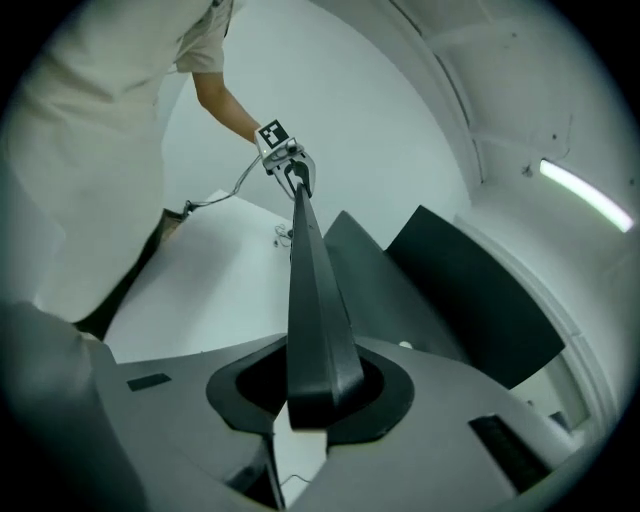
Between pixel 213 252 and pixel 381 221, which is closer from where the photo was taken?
pixel 213 252

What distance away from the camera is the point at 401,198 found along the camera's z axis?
5.554 ft

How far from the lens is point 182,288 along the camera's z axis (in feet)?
0.901

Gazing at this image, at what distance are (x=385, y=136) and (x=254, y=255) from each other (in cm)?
167.5

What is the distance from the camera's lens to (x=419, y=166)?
4.850 ft

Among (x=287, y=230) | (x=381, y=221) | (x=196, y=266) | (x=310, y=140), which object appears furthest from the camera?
(x=381, y=221)

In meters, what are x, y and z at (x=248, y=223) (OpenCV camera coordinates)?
(-0.306, -0.147, 0.634)

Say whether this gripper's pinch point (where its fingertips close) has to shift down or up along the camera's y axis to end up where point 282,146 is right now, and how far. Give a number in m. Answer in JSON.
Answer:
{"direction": "up", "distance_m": 0.302}

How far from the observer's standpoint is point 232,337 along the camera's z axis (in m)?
0.273

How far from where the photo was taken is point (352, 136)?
1176mm

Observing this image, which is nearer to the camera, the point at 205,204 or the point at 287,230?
the point at 205,204

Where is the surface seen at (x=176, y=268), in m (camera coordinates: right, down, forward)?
(-0.349, 0.030, 0.295)

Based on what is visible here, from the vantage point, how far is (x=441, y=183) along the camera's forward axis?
168.4cm

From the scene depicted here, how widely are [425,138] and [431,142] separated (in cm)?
12.4

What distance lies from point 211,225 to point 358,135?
1.463 meters

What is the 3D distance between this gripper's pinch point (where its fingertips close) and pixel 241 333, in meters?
0.270

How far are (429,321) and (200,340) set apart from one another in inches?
18.43

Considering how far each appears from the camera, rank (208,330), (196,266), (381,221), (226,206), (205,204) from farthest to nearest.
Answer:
(381,221) → (226,206) → (205,204) → (196,266) → (208,330)

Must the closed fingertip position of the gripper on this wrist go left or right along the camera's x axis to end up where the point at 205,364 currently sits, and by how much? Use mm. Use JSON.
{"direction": "left", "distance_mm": 47}

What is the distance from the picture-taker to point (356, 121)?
109.6cm

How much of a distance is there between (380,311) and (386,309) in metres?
0.019

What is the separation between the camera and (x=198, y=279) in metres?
0.317

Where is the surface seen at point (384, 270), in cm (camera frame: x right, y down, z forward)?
(19.4, 4.1, 41.5)

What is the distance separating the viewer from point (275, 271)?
1.665ft

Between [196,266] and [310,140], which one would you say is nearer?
[196,266]

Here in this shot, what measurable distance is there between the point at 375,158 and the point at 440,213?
157.9cm

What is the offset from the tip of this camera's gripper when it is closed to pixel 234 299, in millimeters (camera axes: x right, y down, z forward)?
(-199, 55, 237)
